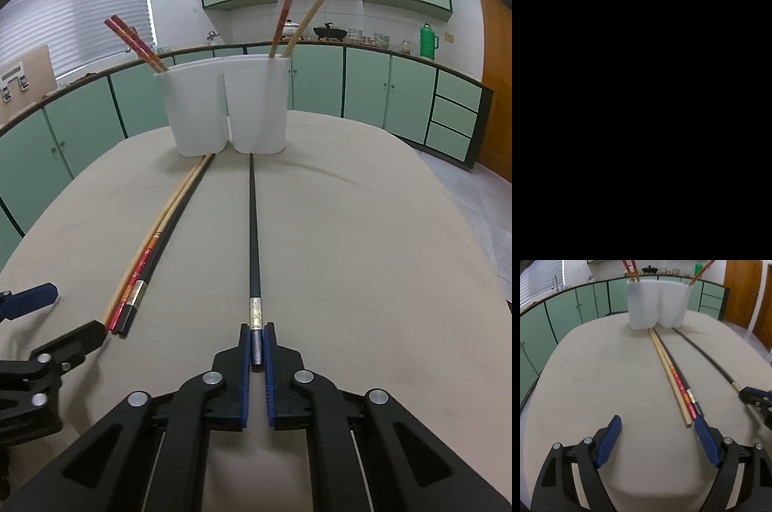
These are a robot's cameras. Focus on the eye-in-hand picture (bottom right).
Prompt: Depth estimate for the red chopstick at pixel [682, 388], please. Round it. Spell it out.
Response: fourteen centimetres

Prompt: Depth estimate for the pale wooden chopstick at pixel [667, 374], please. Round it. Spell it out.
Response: sixteen centimetres

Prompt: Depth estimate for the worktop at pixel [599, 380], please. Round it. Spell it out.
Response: sixteen centimetres

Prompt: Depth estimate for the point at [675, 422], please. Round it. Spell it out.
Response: twelve centimetres

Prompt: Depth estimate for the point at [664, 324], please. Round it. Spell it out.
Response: twenty-six centimetres

